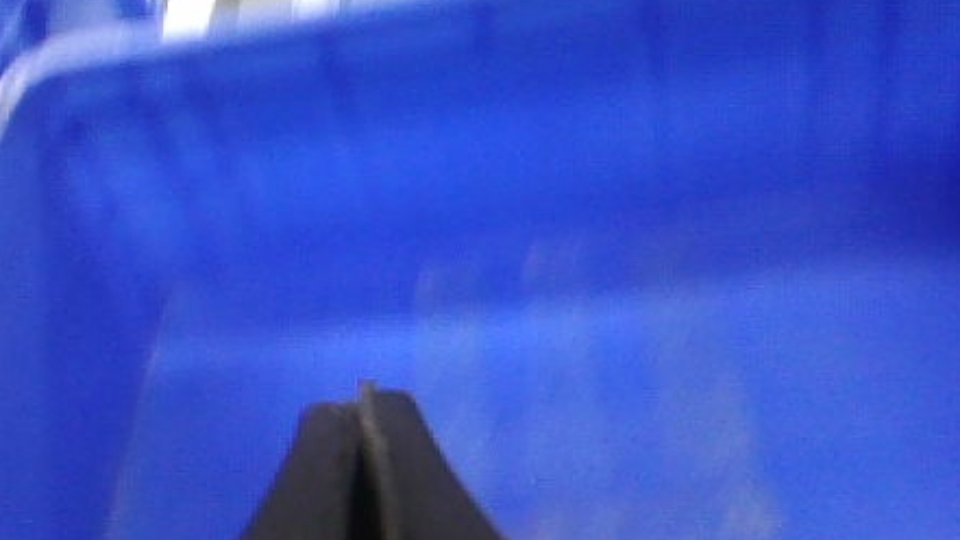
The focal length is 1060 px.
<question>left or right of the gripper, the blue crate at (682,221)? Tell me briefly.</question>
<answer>Right, judging by the image.</answer>
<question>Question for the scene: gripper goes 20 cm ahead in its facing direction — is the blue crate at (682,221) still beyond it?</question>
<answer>Yes</answer>
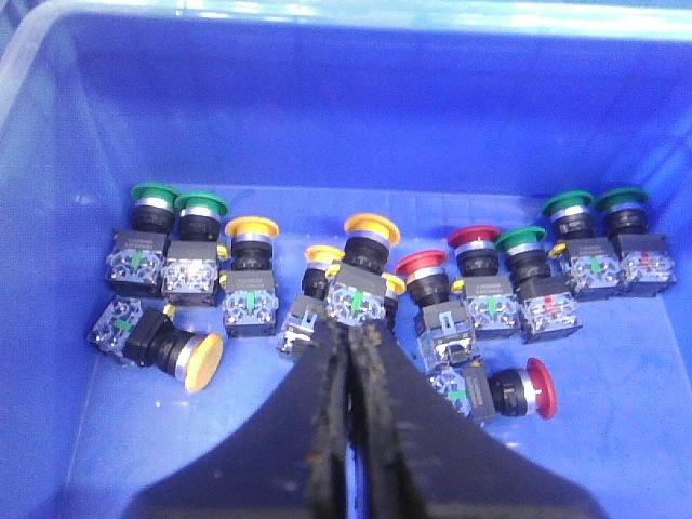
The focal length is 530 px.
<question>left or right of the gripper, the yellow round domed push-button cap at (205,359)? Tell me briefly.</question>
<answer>Left, judging by the image.</answer>
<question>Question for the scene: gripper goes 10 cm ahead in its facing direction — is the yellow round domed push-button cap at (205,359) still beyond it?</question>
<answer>Yes</answer>
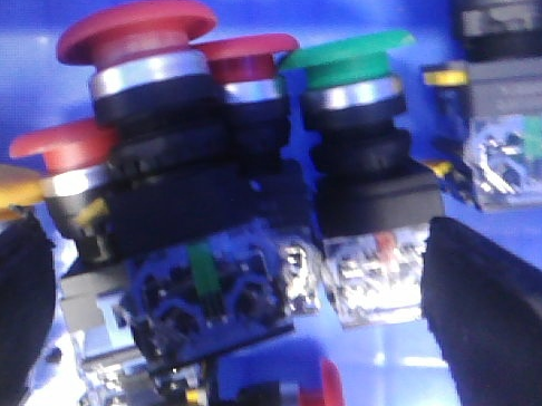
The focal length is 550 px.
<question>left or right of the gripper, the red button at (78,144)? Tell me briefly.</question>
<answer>Left, judging by the image.</answer>
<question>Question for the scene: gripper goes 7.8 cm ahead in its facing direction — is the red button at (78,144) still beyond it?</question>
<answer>No</answer>
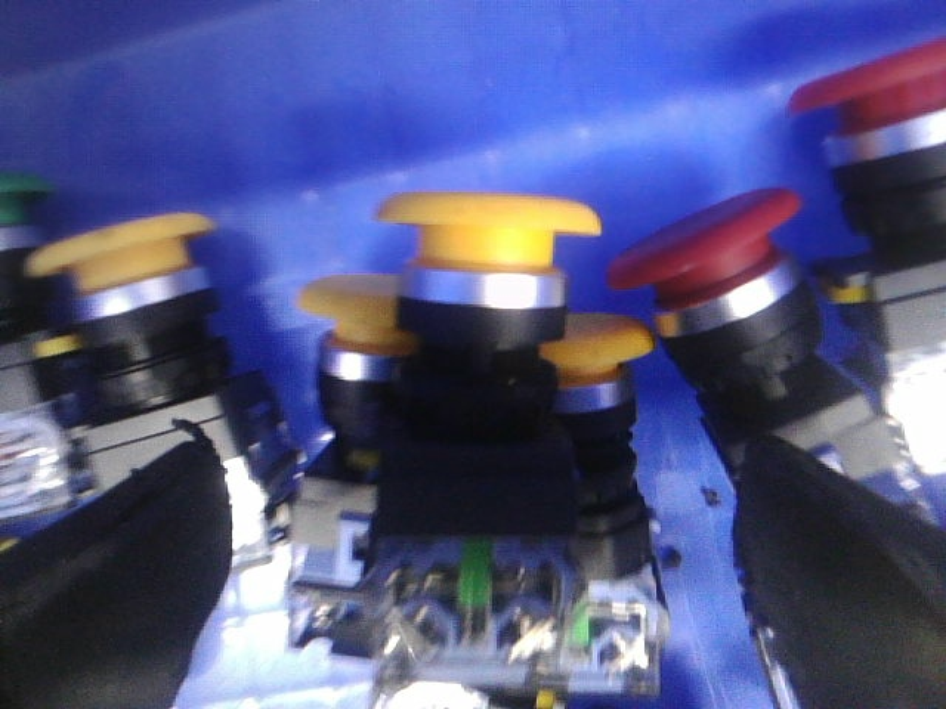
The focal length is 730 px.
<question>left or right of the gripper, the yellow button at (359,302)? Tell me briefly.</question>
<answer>Left, judging by the image.</answer>
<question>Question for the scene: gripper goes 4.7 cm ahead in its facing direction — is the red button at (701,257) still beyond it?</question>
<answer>No</answer>
